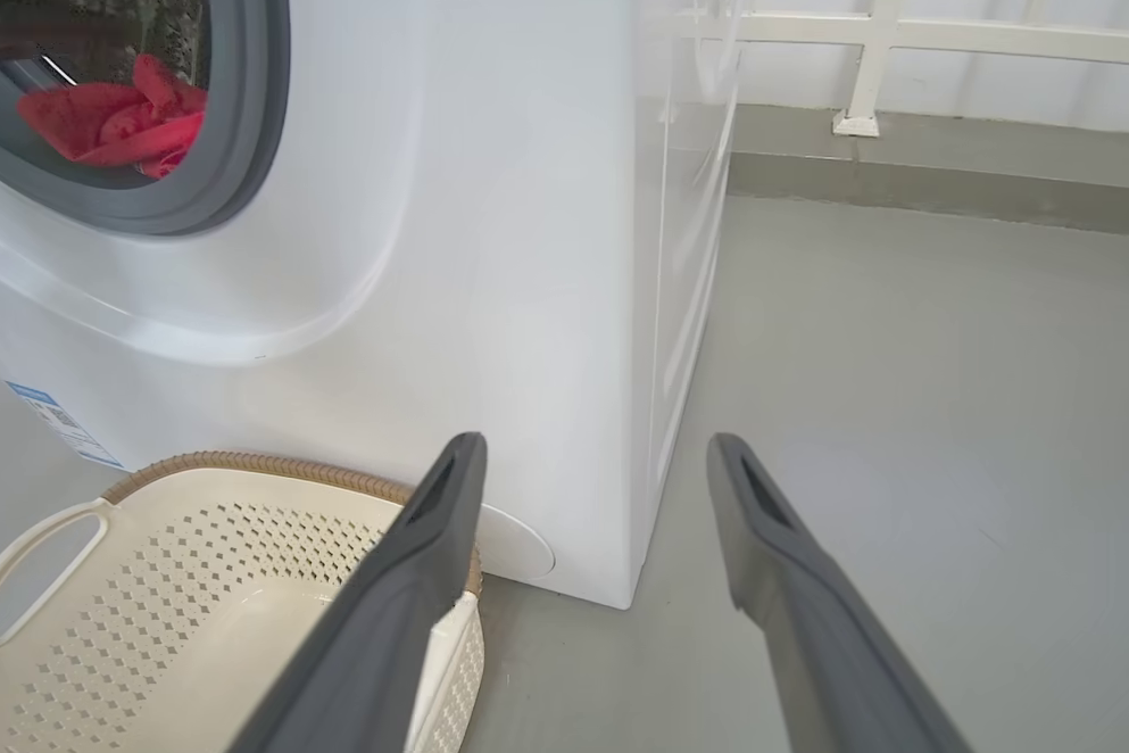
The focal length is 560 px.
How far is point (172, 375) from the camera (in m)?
0.39
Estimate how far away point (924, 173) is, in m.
0.87
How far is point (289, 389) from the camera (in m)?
0.35
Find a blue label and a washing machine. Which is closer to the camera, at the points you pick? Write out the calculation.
Blue label: at (38, 394), depth ≈ 49.5 cm
Washing machine: at (488, 236), depth ≈ 22.4 cm
Compare the depths: 22.4 < 49.5
Closer to the camera: washing machine
